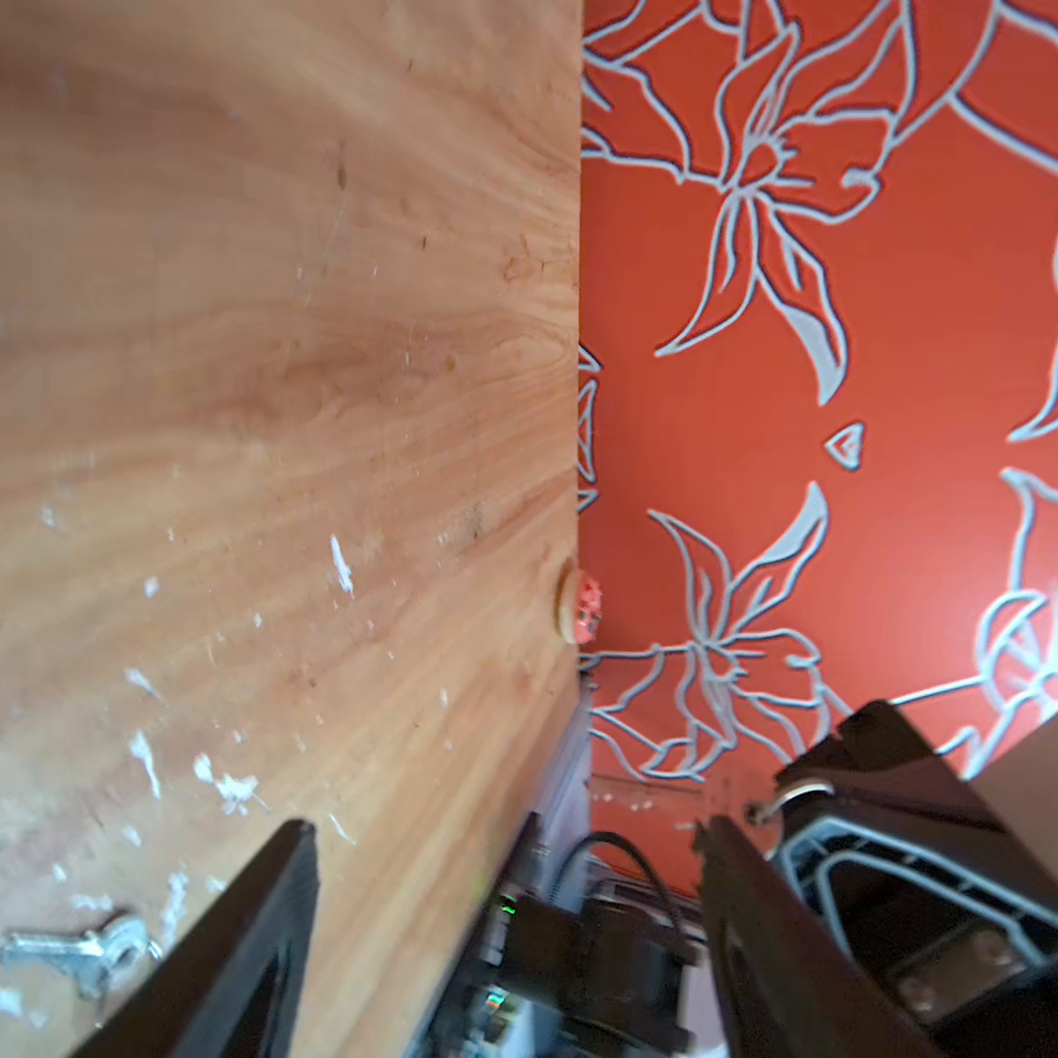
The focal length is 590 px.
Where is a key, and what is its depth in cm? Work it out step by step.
Position in the image: (83, 949)
Endpoints: (76, 933), (89, 1001)
Size in pixels = sqrt((89 - 76)^2 + (1001 - 933)^2) = 69 px
True size: about 2.1 cm
Depth = focal length * true size / size in pixels = 590 * 2.1 / 69 = 18.0 cm
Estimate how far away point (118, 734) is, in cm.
17.6
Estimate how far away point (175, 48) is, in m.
0.17
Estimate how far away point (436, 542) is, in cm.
34.8
